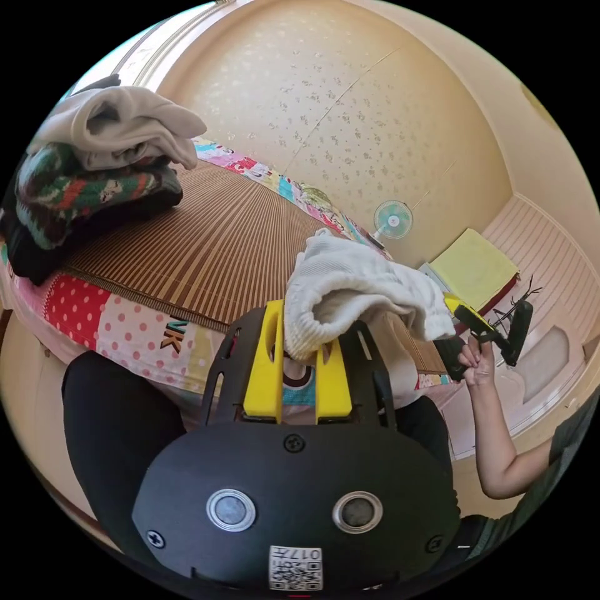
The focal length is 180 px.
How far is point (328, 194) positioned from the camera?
202.7cm

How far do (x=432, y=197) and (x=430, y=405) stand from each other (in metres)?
2.999

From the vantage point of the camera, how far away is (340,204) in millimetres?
2120

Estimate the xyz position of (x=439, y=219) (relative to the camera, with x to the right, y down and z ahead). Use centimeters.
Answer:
(234.9, -150.0, 224.1)

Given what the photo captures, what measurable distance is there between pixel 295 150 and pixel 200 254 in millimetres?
2142

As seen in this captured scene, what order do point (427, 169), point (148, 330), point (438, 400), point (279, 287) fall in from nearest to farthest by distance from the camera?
point (148, 330)
point (279, 287)
point (438, 400)
point (427, 169)

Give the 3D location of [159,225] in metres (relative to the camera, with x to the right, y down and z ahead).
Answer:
(-0.357, -0.201, 0.322)

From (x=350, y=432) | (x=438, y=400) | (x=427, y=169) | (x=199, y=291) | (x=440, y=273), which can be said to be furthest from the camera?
(x=440, y=273)

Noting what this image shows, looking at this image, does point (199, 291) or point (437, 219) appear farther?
point (437, 219)

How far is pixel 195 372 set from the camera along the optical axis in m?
0.235

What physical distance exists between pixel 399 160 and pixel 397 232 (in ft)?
3.463

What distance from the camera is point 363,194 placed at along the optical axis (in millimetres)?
2031

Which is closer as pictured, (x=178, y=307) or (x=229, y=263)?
(x=178, y=307)

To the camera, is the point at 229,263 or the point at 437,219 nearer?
the point at 229,263

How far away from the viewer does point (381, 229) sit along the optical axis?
2.087 metres

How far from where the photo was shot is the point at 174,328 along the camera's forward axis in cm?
23.0

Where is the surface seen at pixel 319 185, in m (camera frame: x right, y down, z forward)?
(0.209, -1.544, 1.939)

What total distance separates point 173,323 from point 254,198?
827mm

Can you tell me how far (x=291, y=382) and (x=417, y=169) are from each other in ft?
9.874

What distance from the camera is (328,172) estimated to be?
182.8 centimetres

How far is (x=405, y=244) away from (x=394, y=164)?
1.346 m

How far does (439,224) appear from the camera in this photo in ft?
7.576

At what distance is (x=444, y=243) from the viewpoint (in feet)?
8.485
